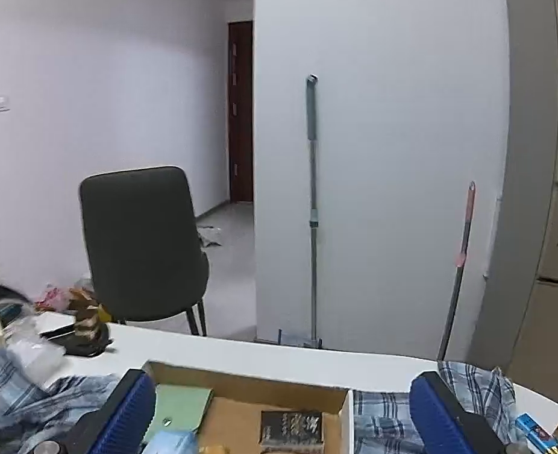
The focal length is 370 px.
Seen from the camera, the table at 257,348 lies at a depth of 0.50 m.
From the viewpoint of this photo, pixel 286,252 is 1.50 m away.
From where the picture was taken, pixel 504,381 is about 0.39 m away.
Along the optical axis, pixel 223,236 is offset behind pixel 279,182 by 1.96 m.
